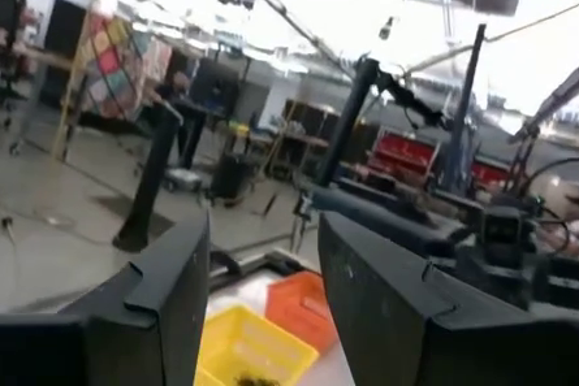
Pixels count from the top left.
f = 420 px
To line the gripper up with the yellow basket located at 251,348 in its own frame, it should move 1.7cm right and 32.2cm down.
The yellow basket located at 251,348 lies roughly 43.0cm from the fingertips.
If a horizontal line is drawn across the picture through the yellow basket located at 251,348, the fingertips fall above it.
